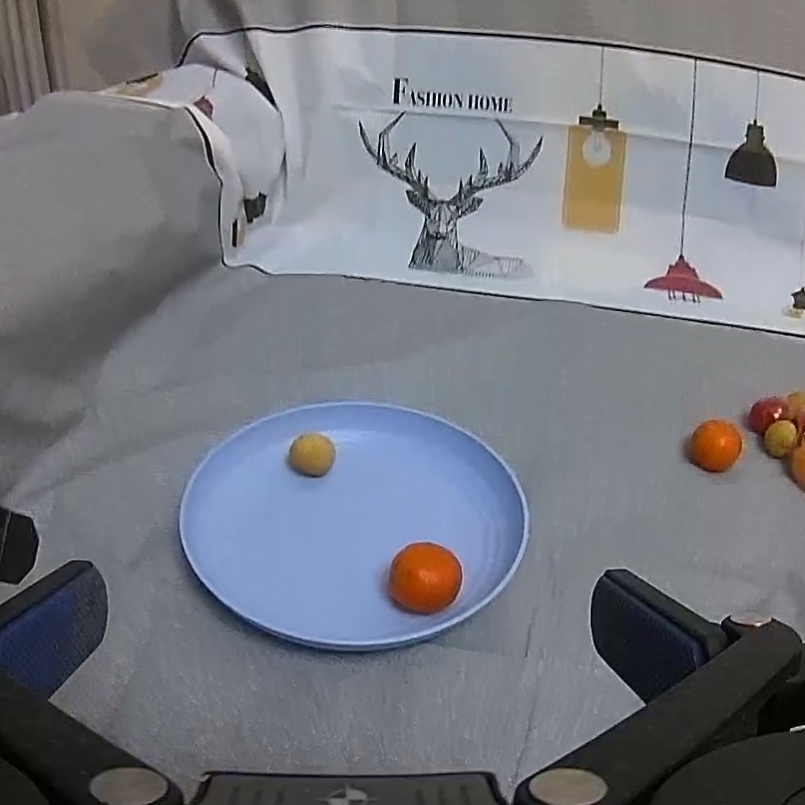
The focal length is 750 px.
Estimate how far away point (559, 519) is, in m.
0.440
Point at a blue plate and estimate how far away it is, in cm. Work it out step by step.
Pixel: (299, 554)
Endpoints: (181, 526), (528, 526)
Apparent span = 528 − 181 = 347 px
Actual span ≈ 19.6 cm
Depth = focal length × actual span ÷ apparent span = 750 × 19.6 ÷ 347 = 42.4 cm
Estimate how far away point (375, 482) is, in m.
0.465
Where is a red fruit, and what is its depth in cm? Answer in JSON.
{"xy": [770, 409], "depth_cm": 49.2}
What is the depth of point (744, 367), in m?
0.569
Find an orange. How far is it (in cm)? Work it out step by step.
Pixel: (427, 576)
Endpoints: (389, 578), (462, 578)
Apparent span = 462 − 389 = 73 px
Actual span ≈ 3.8 cm
Depth = focal length × actual span ÷ apparent span = 750 × 3.8 ÷ 73 = 39.0 cm
